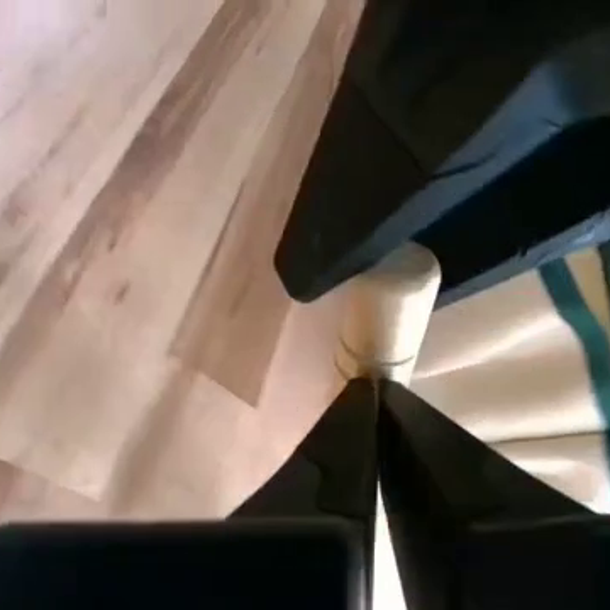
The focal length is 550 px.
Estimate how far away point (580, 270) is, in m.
0.189
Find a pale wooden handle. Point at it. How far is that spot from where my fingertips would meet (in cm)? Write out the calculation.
Where the fingertips would meet: at (382, 399), depth ≈ 10.9 cm
Pale wooden handle: at (390, 290), depth ≈ 9.9 cm
Ahead = object depth − fingertip depth = 9.9 − 10.9 = -1.0 cm
Right of the fingertips ≈ 0.0 cm
Down from the fingertips ≈ -2.1 cm
Straight-line distance = √(ahead² + right² + down²) = √((-1.0)² + 0.0² + (-2.1)²) = 2.3 cm
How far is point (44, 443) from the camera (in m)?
0.143
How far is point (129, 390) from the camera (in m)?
0.165
